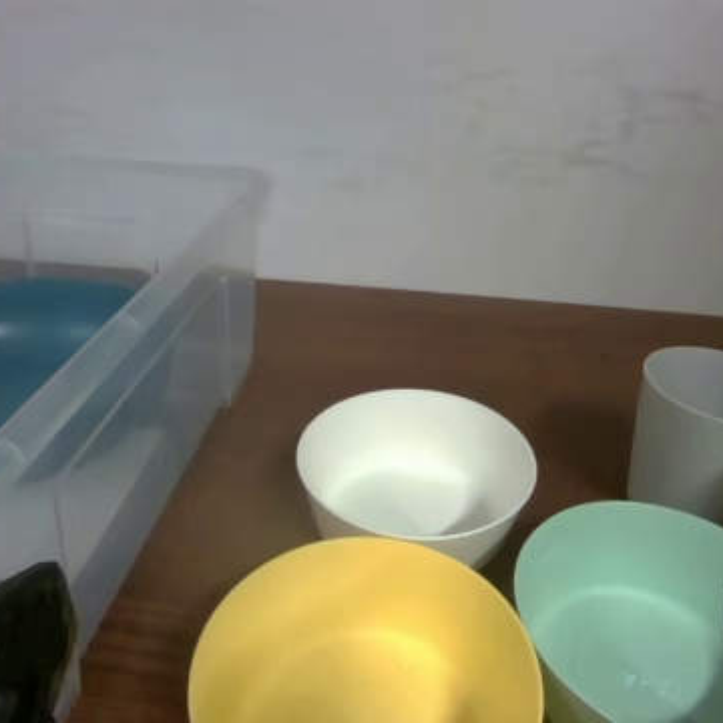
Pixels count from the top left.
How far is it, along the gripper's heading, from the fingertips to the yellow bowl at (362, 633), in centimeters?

13.3

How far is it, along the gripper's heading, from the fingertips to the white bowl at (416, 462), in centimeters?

24.9

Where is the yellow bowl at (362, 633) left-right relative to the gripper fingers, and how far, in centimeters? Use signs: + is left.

1.1

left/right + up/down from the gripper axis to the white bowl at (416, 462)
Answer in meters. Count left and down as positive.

-0.016, 0.142

